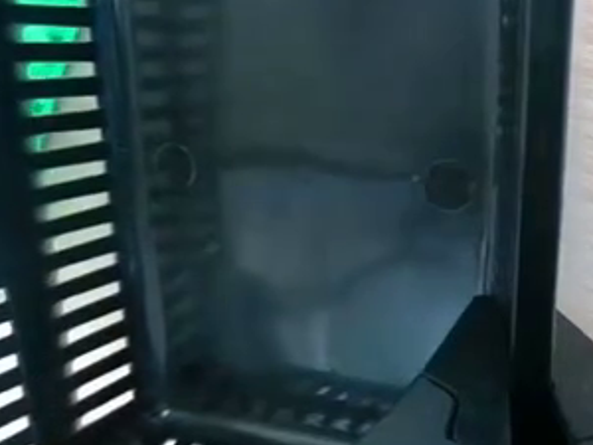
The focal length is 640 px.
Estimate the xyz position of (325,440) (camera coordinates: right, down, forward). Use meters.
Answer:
(0.008, 0.055, 0.165)

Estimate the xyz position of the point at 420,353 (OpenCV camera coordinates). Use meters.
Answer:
(0.031, 0.033, 0.159)

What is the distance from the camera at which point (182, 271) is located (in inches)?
7.44

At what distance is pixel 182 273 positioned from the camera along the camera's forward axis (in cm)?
18.9

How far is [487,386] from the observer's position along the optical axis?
0.068m

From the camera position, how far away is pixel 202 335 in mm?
190

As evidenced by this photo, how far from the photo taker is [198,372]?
192 mm

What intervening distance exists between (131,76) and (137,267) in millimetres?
53

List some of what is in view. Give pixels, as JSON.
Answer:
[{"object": "black basket", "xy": [287, 151]}]

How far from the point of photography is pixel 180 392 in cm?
19.4

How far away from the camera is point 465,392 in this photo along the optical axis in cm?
6.6

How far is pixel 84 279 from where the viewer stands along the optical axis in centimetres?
18.2
